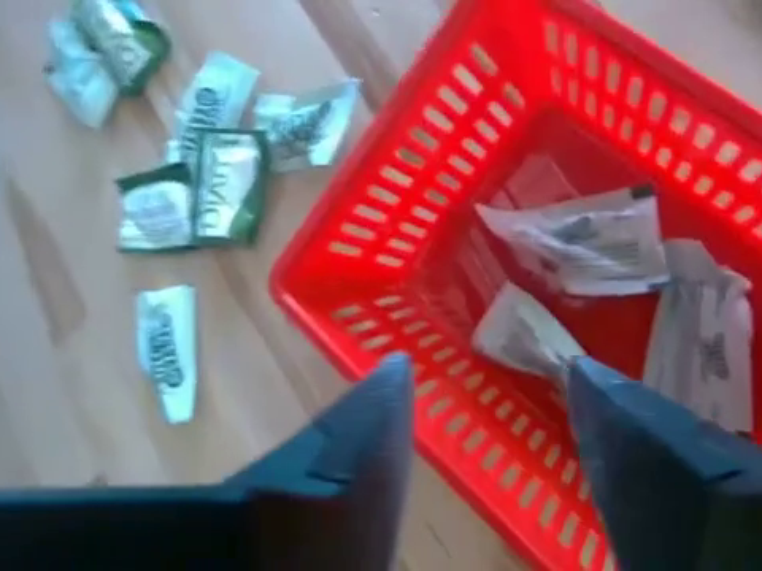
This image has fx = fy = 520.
Q1. What's the camera depth reading for the red basket?
A1. 16.7 centimeters

Q2. What's the camera depth reading for the green packet at <234, 148>?
A2. 22.4 centimeters

Q3. Okay, and how long is the green packet at <234, 148>?
A3. 5.0 centimeters

